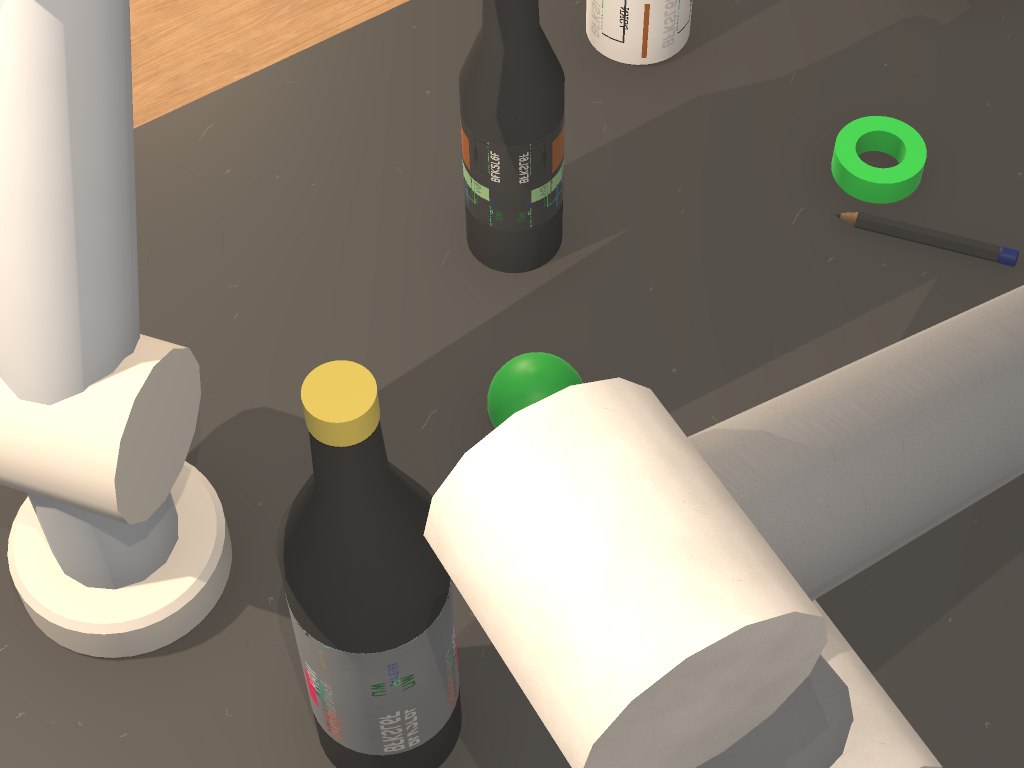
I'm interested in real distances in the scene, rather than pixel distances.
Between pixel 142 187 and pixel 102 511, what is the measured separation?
363mm

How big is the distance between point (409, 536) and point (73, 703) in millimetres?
286

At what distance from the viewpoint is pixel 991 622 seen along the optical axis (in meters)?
1.008

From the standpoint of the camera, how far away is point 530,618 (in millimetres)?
607

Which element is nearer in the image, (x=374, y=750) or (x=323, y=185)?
(x=374, y=750)

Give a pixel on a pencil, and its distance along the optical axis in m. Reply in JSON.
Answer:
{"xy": [932, 237], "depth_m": 1.150}

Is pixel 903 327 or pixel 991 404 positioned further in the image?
pixel 903 327

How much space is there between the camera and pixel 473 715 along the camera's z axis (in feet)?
3.216

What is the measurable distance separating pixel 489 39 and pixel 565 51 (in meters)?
0.253

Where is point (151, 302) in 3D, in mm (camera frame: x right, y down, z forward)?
(-220, -50, 1141)

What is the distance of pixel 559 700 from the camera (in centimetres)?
59.9

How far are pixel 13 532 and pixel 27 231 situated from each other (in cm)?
25.6

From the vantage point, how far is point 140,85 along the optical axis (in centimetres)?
234.6

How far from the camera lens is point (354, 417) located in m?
0.726

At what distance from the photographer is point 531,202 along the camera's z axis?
3.605 ft

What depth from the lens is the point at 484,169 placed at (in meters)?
1.079

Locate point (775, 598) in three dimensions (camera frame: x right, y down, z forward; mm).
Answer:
(84, 68, 595)

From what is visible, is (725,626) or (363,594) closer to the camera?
(725,626)
